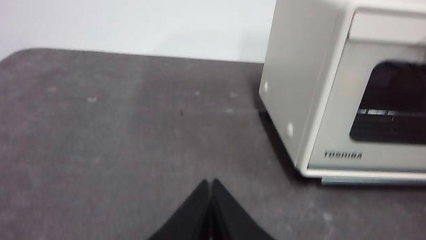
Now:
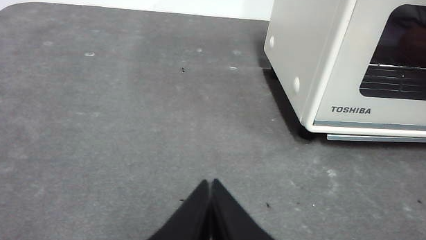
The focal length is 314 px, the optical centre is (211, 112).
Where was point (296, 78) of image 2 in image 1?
[290, 123]
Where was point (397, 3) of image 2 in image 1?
[379, 58]
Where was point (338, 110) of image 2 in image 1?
[330, 155]
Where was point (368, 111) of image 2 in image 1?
[360, 155]
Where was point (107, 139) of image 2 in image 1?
[107, 184]
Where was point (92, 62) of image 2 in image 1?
[94, 107]
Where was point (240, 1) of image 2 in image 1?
[235, 45]
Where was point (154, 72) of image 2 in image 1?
[153, 116]
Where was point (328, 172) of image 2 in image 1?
[324, 216]
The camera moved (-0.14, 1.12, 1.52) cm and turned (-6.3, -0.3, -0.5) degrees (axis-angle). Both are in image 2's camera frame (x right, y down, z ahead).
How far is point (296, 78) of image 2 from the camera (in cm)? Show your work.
Match in image 1: (290, 123)
Lens distortion: small
Corrected for the turn = (290, 123) rotated by (6.3, 0.3, 0.5) degrees = (292, 89)
Disparity in y = 89 − 78 = 11 px
Pixels from centre = 89 − 112 = -23 px
Depth = (focal length × move down − pixels from centre × move ahead) / disparity = (314 × 1.12 − (-23) × 1.52) / 11 = (351.68 − (-34.96)) / 11 = 386.64 / 11 = 35.1 cm
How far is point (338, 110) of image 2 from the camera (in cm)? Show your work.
Match in image 1: (330, 155)
Lens distortion: small
Corrected for the turn = (330, 155) rotated by (6.3, 0.3, 0.5) degrees = (331, 121)
Disparity in y = 121 − 110 = 11 px
Pixels from centre = 121 − 112 = 9 px
Depth = (focal length × move down − pixels from centre × move ahead) / disparity = (314 × 1.12 − 9 × 1.52) / 11 = (351.68 − 13.68) / 11 = 338 / 11 = 30.7 cm
